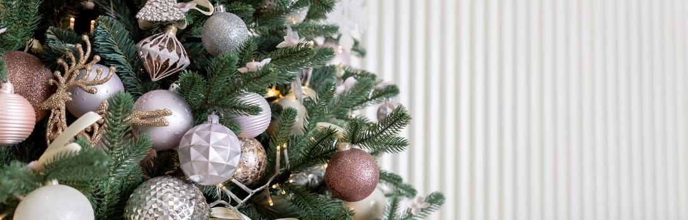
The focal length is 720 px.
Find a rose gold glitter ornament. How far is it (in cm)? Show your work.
Pixel: (29, 80)
Edges: (14, 51), (46, 114)
Size in the image = sqrt((46 - 14)**2 + (114 - 51)**2) = 71 px
Actual size ~ 9.0 cm
Distance from the camera = focal length * actual size / size in the image = 720 * 9.0 / 71 = 91.3 cm
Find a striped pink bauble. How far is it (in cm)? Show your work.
Pixel: (253, 121)
Edges: (248, 137), (259, 95)
Size in the image = sqrt((259 - 248)**2 + (137 - 95)**2) = 43 px
Actual size ~ 6.2 cm
Distance from the camera = focal length * actual size / size in the image = 720 * 6.2 / 43 = 103.8 cm
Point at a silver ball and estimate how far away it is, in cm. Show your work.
Pixel: (173, 120)
Edges: (157, 90), (173, 147)
Size in the image = sqrt((173 - 157)**2 + (147 - 90)**2) = 59 px
Actual size ~ 7.6 cm
Distance from the camera = focal length * actual size / size in the image = 720 * 7.6 / 59 = 92.7 cm
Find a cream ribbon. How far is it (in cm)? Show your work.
Pixel: (66, 138)
Edges: (34, 168), (96, 113)
Size in the image = sqrt((96 - 34)**2 + (168 - 113)**2) = 83 px
Actual size ~ 9.1 cm
Distance from the camera = focal length * actual size / size in the image = 720 * 9.1 / 83 = 78.9 cm
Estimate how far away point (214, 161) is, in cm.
88.8
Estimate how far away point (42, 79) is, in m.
0.916
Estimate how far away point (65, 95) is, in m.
0.895
